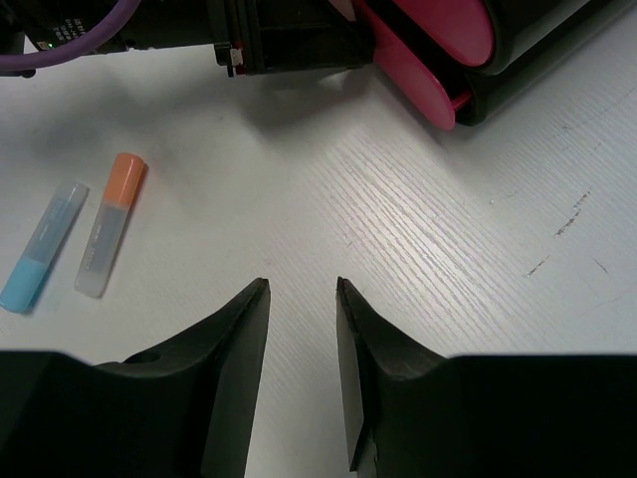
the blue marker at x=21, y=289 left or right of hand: Left
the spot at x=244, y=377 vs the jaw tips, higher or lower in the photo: Lower
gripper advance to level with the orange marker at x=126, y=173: 16 cm
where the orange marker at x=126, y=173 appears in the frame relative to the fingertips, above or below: Above
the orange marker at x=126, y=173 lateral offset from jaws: 15 cm to the left
